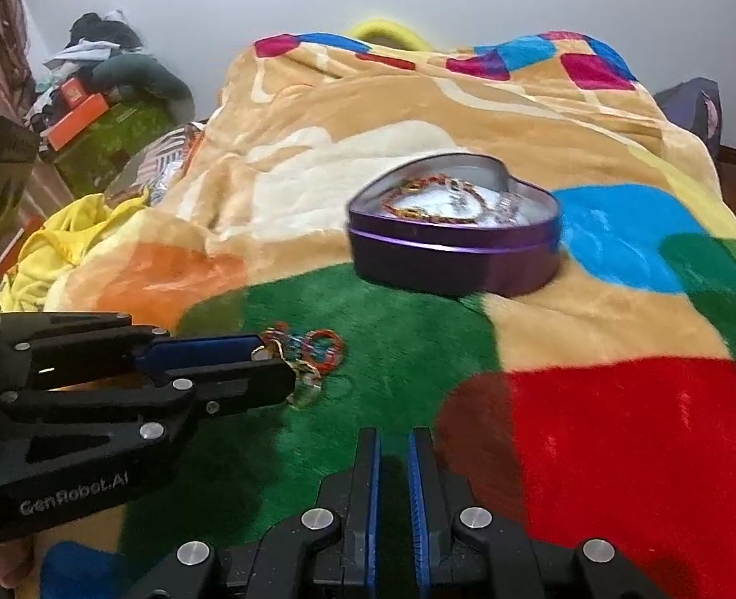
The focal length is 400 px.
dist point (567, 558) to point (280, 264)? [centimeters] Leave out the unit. 20
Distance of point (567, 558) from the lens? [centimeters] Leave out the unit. 6
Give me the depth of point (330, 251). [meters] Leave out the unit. 0.22
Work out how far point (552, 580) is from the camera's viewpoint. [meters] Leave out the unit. 0.06
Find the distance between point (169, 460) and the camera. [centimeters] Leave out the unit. 9
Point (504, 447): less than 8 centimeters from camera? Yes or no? no
